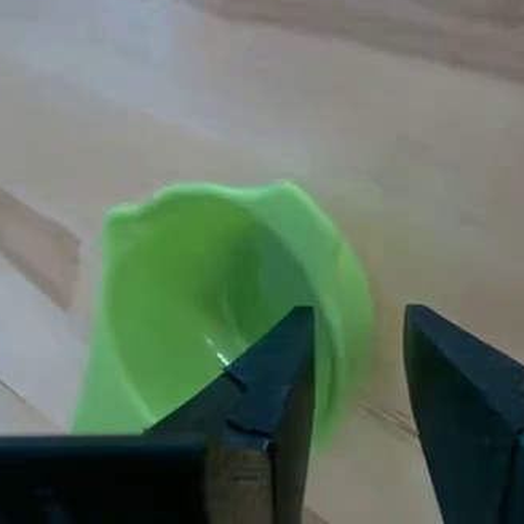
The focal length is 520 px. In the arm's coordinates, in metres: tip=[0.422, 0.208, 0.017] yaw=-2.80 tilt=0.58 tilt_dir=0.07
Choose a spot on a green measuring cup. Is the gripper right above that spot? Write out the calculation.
Green measuring cup: pixel (227, 254)
Spot straight below the gripper: (409, 295)
Offset right in the image ≈ -0.050 m
Offset up in the image ≈ 0.005 m
Image right, in the arm's axes = (cos(yaw), sin(yaw)) = (cos(-2.80), sin(-2.80)) = (-0.942, -0.335)
Image up, in the arm's axes = (-sin(yaw), cos(yaw)) = (0.335, -0.942)
Move = offset right · image right + offset up · image up = -0.050 · (-0.942, -0.335) + 0.005 · (0.335, -0.942) = (0.049, 0.012) m
Goal = tip + move = (0.422, 0.208) + (0.049, 0.012) = (0.471, 0.220) m
Length of the move = √(0.049² + 0.012²) = 0.050 m
Lined up (within 0.02 m)? 0.050 ≥ 0.02, so no
